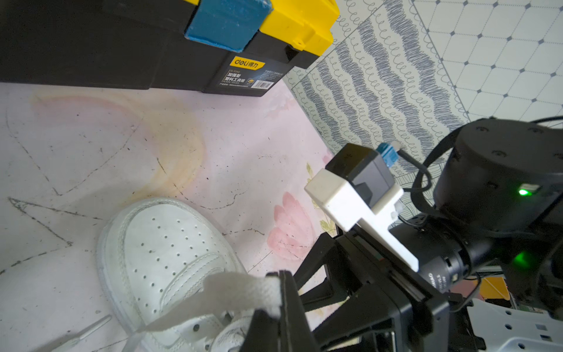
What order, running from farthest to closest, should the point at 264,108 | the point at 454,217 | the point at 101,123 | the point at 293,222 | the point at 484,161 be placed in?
1. the point at 264,108
2. the point at 293,222
3. the point at 101,123
4. the point at 454,217
5. the point at 484,161

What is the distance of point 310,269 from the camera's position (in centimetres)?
17.4

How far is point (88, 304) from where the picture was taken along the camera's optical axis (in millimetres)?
152

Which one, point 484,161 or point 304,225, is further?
point 304,225

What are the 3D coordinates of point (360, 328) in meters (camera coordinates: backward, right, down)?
(-0.122, 0.051, 0.091)

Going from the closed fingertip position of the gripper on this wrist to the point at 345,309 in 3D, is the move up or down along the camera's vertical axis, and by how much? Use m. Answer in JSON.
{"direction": "down", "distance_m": 0.037}

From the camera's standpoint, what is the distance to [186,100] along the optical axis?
0.887 ft

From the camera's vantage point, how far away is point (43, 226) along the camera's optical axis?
149 mm

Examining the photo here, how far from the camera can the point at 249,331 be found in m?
0.06

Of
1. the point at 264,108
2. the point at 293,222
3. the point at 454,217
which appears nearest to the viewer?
the point at 454,217

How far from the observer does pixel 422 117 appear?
44.9 cm

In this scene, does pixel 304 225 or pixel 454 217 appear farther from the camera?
pixel 304 225

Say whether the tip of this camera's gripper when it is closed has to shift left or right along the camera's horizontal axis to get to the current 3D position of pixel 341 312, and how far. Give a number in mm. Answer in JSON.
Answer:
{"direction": "right", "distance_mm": 42}

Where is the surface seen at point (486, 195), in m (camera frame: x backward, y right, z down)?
(-0.130, 0.138, 0.015)

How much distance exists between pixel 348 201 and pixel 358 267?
0.07 meters

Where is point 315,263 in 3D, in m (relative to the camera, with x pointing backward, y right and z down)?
(-0.175, 0.033, 0.076)

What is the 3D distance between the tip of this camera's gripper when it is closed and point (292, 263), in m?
0.22

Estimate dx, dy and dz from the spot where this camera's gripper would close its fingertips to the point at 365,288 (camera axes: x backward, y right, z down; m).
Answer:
(-0.040, 0.060, 0.025)

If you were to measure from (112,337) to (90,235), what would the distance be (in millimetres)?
77

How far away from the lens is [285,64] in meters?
0.30

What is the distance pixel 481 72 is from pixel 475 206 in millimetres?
389

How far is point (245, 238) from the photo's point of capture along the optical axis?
0.859ft

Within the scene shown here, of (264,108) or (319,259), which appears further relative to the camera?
(264,108)

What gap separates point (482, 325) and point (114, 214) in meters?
0.46

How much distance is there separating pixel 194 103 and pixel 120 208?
15.7 cm

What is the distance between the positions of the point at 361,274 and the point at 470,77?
0.45 m

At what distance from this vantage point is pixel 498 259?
17.1cm
